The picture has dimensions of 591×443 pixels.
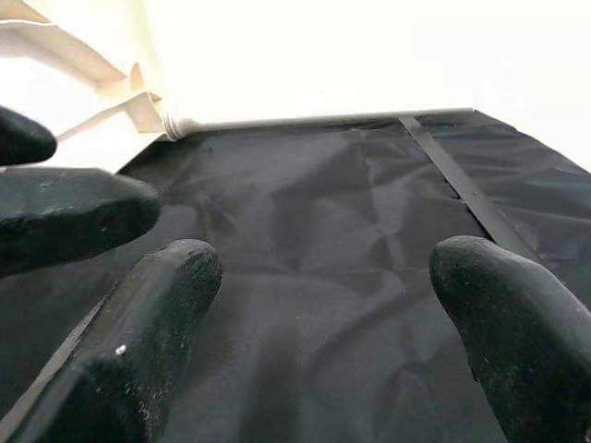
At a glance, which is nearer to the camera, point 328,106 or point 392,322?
point 392,322

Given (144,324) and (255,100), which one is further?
(255,100)

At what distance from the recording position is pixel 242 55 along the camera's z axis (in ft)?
1.465

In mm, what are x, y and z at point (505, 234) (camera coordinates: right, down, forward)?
(143, 12, 255)

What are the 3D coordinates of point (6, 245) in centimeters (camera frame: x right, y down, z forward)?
(-6.9, 0.7, 8.9)

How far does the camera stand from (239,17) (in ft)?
1.413

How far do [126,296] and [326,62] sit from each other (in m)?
0.429

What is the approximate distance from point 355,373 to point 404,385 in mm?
23

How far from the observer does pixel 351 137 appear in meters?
0.455

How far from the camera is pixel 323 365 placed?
0.606 feet

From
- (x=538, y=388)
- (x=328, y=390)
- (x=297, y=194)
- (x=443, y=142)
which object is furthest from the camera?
(x=443, y=142)

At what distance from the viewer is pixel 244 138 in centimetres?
47.8

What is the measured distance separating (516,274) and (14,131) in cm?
16.4

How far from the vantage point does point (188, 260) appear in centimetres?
8.0

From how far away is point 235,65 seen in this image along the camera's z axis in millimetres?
451

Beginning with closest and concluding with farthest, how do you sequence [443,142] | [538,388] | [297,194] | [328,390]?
[538,388] < [328,390] < [297,194] < [443,142]

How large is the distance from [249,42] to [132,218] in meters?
0.388

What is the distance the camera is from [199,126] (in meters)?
0.478

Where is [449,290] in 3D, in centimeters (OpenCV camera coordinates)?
(3.7, 1.8, 9.1)

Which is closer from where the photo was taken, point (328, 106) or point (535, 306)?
point (535, 306)

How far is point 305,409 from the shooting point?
6.57 inches

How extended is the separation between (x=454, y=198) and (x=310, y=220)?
123mm
